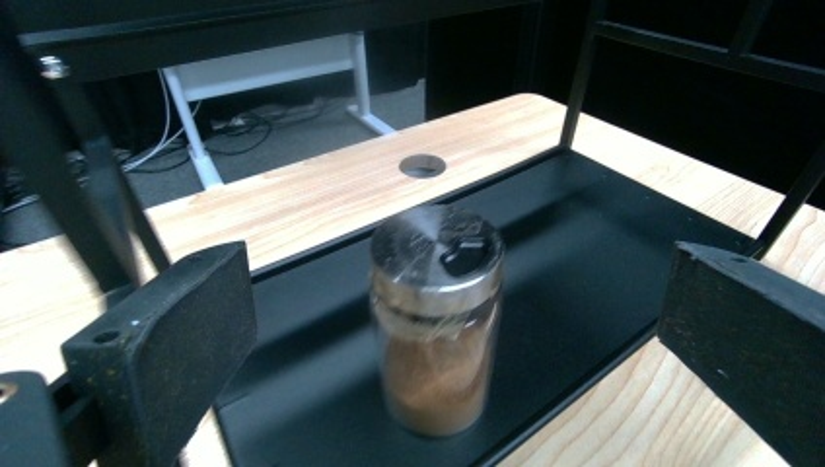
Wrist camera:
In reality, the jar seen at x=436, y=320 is 5.3 centimeters wide.
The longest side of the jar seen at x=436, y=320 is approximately 11.2 centimeters.
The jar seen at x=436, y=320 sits 16.2 centimeters from the camera.
